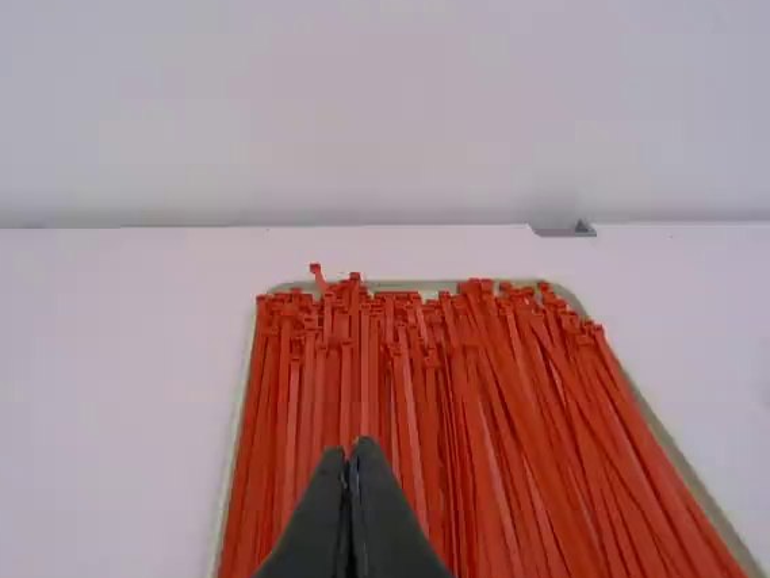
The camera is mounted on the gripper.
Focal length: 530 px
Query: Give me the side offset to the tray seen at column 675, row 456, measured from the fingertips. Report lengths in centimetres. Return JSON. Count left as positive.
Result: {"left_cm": -19.4}
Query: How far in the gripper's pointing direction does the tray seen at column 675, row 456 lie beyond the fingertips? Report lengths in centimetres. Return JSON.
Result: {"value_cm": 16.2}
